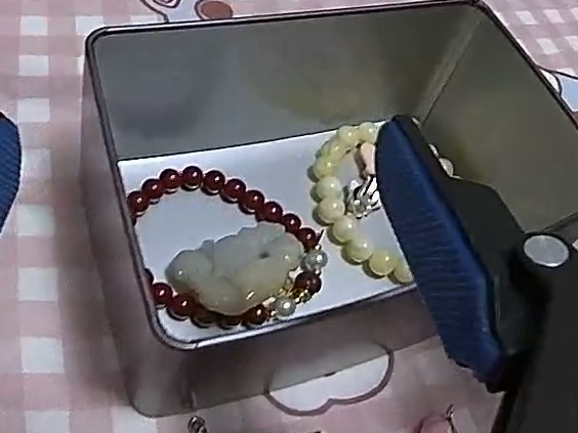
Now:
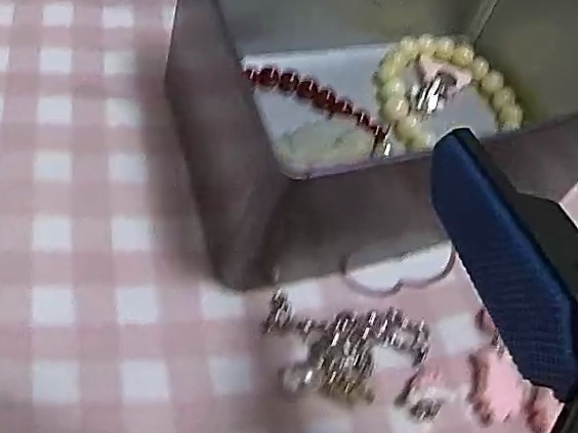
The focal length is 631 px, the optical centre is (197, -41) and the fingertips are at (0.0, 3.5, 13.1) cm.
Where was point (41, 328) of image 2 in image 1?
out of view
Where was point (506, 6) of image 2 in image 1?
[459, 80]
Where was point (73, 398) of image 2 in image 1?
out of view
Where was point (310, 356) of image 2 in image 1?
out of view
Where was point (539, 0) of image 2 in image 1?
[494, 74]
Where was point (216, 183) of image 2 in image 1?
[123, 303]
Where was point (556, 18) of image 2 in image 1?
[513, 95]
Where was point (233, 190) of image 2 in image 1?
[135, 313]
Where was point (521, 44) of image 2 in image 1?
[476, 118]
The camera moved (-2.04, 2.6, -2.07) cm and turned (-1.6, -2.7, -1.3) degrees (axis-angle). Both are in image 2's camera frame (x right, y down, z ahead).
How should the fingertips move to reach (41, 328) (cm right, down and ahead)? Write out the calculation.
Match in image 1: out of view, so can't triangulate
Depth: about 14.9 cm
Right of the camera: about -4.3 cm
Down from the camera: about 10.2 cm
From the fingertips = (right, down, depth) - fingertips = (-4.3, 10.2, 14.9) - (0.0, 3.5, 13.1) = (-4.3, 6.7, 1.8) cm
Would the fingertips close on that exact spot? no
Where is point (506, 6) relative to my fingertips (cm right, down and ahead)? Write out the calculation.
Match in image 1: (459, 80)
Lens distortion: too large to triangulate
Depth: about 24.2 cm
Right of the camera: about 13.0 cm
Down from the camera: about 2.0 cm
From the fingertips = (right, down, depth) - fingertips = (13.0, 2.0, 24.2) - (0.0, 3.5, 13.1) = (13.0, -1.5, 11.1) cm
Would the fingertips close on that exact spot? no
